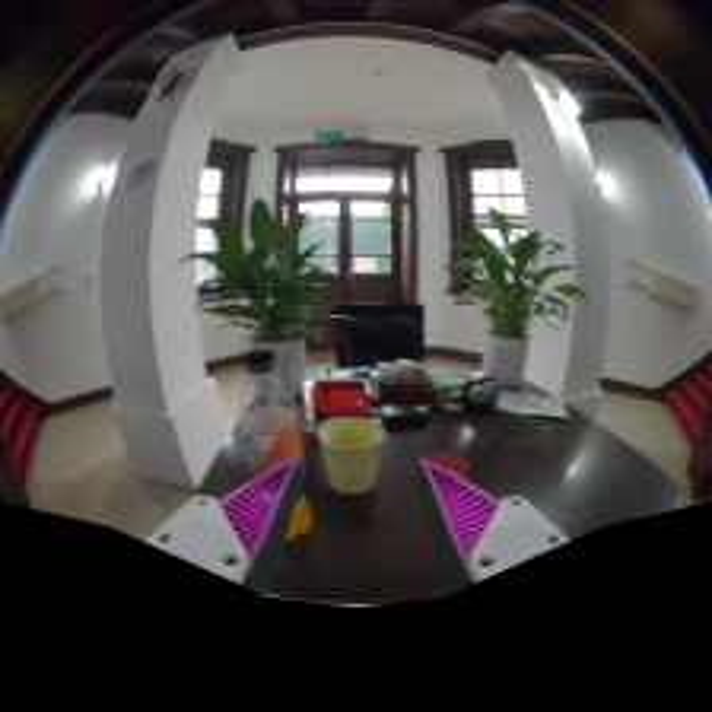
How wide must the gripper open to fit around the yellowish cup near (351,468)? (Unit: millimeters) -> ~85mm
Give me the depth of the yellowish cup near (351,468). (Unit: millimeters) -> ~387mm
